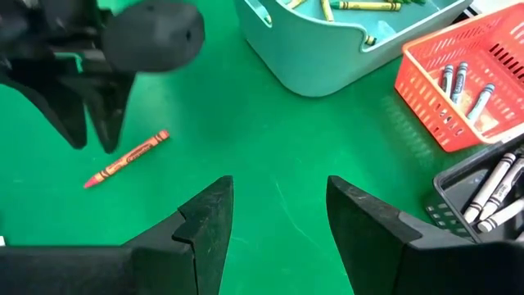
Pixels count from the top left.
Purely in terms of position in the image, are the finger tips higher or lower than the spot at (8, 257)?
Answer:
Higher.
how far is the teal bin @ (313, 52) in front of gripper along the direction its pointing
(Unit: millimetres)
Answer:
128 mm.
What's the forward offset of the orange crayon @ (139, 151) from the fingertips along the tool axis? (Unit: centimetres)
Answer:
15.2 cm.
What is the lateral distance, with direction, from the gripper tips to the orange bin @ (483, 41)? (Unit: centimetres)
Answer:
Right: 24.2 cm.
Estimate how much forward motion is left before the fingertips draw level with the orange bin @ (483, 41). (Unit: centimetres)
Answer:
22.6 cm.
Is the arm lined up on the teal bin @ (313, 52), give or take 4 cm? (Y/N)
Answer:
N.
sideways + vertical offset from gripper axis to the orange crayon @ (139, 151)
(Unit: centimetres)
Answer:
Left: 13.3 cm, then down: 4.4 cm.
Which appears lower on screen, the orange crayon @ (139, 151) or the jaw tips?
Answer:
The jaw tips.
